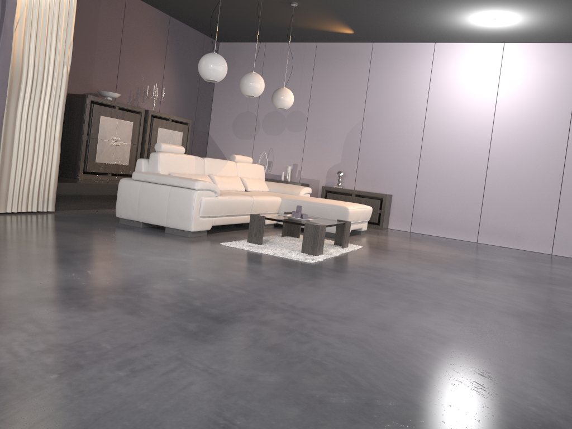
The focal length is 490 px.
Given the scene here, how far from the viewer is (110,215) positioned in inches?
213

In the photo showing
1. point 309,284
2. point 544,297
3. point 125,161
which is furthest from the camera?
point 125,161

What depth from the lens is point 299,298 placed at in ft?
9.31

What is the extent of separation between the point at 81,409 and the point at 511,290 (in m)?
3.46

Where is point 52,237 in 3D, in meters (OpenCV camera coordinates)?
(-1.78, 0.36, 3.77)

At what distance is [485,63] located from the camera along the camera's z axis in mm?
7439

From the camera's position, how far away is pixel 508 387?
1.87m

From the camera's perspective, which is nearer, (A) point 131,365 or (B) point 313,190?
(A) point 131,365

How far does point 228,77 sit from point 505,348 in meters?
7.81

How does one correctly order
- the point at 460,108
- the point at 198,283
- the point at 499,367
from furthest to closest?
the point at 460,108, the point at 198,283, the point at 499,367

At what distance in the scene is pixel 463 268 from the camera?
4.70 metres

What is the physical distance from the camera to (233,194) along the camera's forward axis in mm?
5318

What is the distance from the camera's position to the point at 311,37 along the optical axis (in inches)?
327

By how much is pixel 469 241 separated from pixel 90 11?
20.7ft

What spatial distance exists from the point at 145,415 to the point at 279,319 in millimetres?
1081

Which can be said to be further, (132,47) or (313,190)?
(313,190)

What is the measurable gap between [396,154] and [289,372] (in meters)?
6.57

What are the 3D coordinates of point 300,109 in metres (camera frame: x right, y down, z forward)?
(0.26, -1.41, 8.68)

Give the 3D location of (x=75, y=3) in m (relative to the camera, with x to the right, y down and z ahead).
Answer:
(-2.14, -1.89, 5.01)

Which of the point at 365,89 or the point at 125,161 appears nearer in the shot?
the point at 125,161

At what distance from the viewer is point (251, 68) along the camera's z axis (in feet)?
29.9

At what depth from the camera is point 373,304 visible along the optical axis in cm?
290

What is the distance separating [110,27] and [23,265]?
5.06 meters
